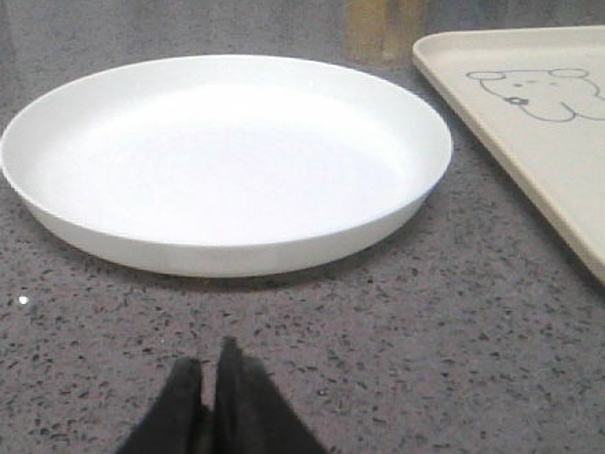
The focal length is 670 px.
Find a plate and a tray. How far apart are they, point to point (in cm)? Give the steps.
Plate: at (224, 165), depth ~ 30.2 cm
Tray: at (560, 101), depth ~ 35.3 cm
Difference across the image ~ 17.9 cm
Depth difference = 35.3 - 30.2 = 5.1 cm
Straight-line distance = sqrt(difference across the image**2 + depth difference**2) = sqrt(17.9**2 + 5.1**2) = 18.6 cm
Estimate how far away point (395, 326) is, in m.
0.21
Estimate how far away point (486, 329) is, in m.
0.21
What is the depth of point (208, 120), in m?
0.35
